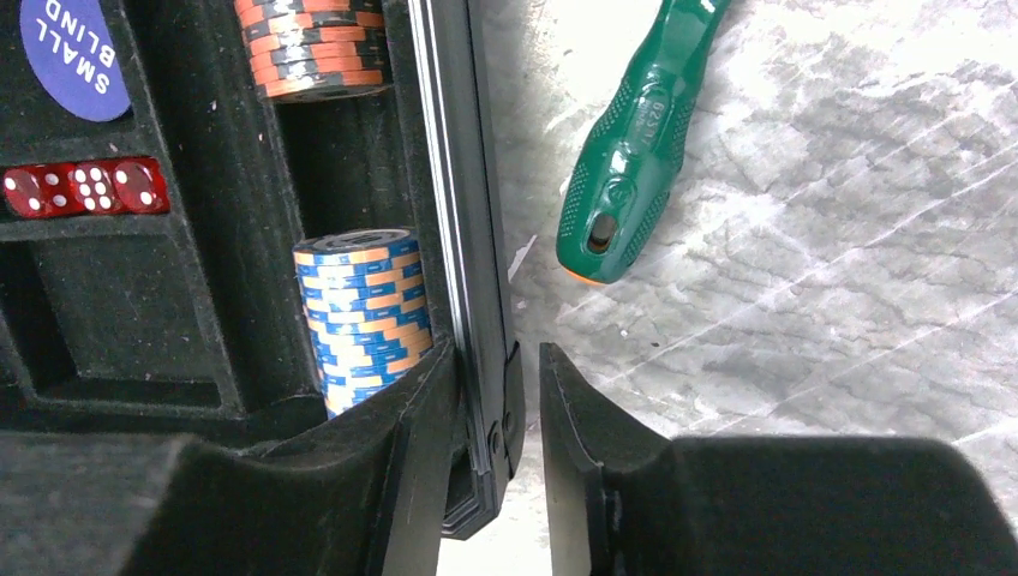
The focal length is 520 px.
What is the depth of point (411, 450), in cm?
8.0
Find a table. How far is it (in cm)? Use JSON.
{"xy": [840, 240], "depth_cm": 15.2}
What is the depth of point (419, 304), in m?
0.151
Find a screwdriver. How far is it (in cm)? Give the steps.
Position in the image: (630, 144)
Endpoints: (599, 116), (683, 150)
Size in pixels = √((683 - 599)² + (150 - 116)²) = 91 px
Physical size ≈ 2.3 cm
Distance from the camera = focal length · physical size / size in pixels = 520 · 2.3 / 91 = 13.1 cm
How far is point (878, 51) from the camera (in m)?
0.134
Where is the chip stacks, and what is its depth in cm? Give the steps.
Position in the image: (361, 312)
Endpoints: (310, 330), (427, 308)
Size in pixels = √((427 - 310)² + (330 - 308)²) = 119 px
Physical size ≈ 3.4 cm
Distance from the camera = focal length · physical size / size in pixels = 520 · 3.4 / 119 = 14.9 cm
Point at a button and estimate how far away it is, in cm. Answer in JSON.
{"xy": [75, 49], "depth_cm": 17.6}
